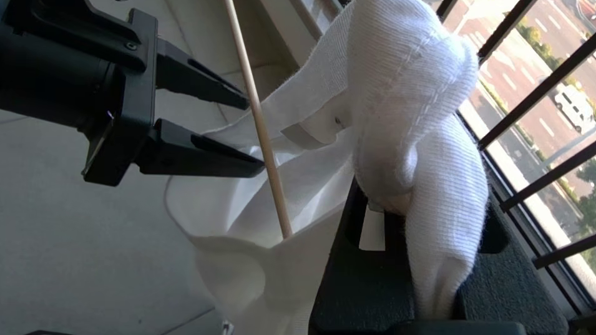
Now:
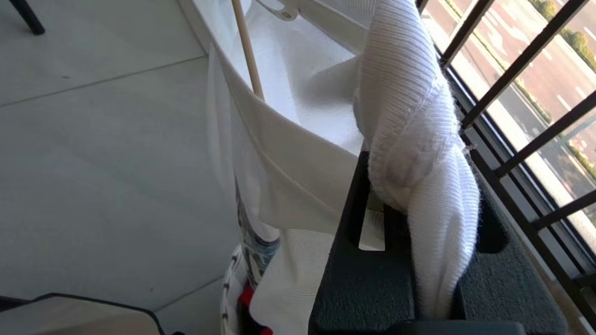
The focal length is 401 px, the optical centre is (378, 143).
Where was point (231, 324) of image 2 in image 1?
out of view
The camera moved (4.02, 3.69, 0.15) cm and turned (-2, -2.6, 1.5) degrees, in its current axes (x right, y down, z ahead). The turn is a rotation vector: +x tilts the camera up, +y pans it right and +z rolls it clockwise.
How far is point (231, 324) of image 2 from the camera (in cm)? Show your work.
Match in image 1: out of view, so can't triangulate
Depth by eye ≈ 60.1 cm
